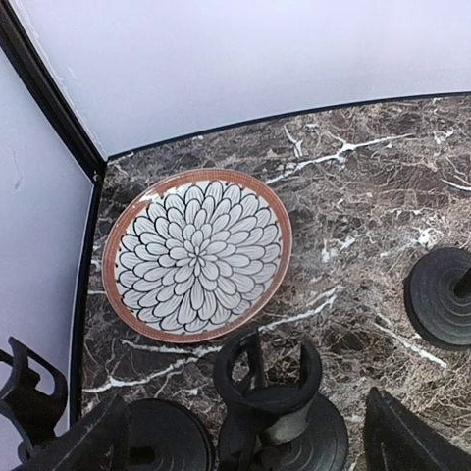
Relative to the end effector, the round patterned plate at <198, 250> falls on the left.
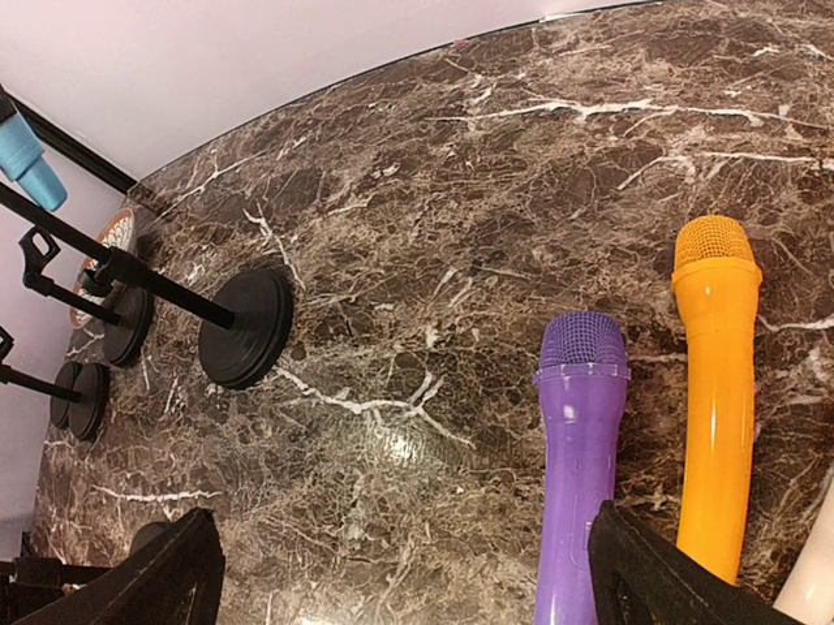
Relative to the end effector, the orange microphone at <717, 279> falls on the right.
